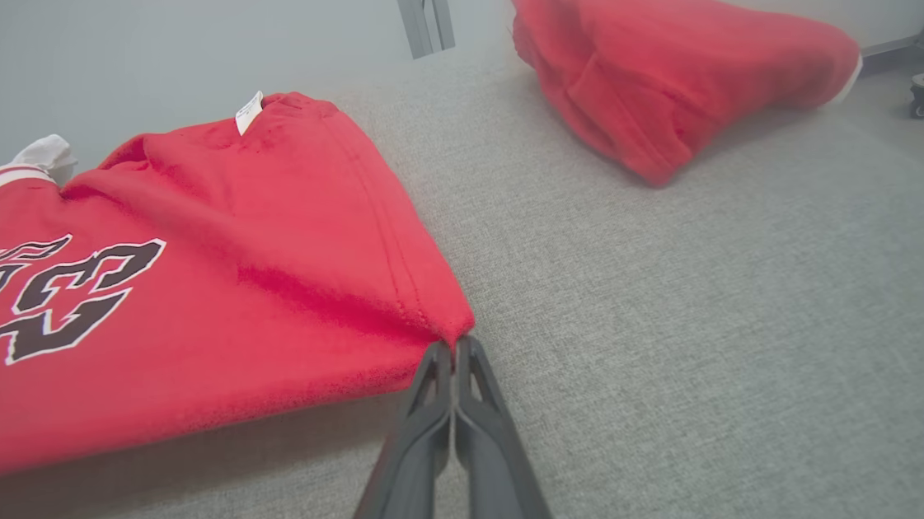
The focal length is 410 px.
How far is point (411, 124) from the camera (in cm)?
25.2
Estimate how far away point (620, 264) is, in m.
0.155
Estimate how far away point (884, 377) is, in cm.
11.4
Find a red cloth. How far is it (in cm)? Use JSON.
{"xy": [658, 60], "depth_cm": 15.7}
